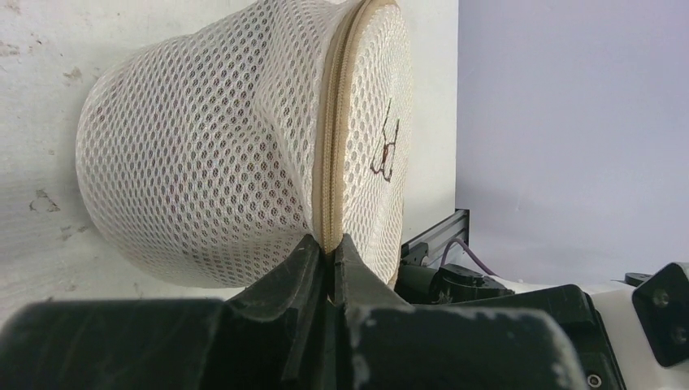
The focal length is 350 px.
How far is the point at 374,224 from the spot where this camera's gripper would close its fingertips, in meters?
0.04

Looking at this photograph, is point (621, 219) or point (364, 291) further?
point (621, 219)

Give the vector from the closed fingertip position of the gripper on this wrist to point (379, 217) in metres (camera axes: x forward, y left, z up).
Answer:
(0.039, -0.025, 0.007)

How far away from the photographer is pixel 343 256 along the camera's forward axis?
11.1 centimetres

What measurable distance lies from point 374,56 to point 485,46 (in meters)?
0.61

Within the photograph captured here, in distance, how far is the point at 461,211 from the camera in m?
0.73

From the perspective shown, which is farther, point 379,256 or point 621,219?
point 621,219

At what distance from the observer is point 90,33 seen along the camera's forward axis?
199 millimetres

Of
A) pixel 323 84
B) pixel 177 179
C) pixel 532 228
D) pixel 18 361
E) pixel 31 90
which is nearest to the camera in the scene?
pixel 18 361

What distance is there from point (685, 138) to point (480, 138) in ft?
0.97

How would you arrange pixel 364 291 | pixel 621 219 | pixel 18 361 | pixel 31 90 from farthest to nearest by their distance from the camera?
pixel 621 219 → pixel 31 90 → pixel 364 291 → pixel 18 361

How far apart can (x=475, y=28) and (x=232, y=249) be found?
67.7cm

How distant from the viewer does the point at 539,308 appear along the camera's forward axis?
19.7 centimetres

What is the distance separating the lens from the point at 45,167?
0.619ft

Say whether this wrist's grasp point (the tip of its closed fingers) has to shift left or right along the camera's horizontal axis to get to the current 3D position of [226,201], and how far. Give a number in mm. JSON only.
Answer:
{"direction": "left", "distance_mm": 42}

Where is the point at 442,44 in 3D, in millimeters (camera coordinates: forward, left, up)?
(585, -167, 259)

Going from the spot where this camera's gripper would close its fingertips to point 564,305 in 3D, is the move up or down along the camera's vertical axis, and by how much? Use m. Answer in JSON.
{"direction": "down", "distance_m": 0.042}

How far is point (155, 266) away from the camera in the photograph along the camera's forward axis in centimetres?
18.7

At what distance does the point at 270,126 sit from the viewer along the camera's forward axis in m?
0.13

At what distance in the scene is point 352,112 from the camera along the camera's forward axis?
13.6 cm

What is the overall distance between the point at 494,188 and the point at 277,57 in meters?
0.66

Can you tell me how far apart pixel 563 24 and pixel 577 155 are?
219 millimetres

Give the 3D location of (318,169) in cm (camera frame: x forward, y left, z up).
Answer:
(12.2, 0.9, 1.0)

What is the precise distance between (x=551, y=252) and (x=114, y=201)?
2.333 feet

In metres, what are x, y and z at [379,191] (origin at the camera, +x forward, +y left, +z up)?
(0.183, -0.019, 0.004)

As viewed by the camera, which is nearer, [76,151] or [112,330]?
[112,330]

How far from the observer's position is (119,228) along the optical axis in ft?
0.59
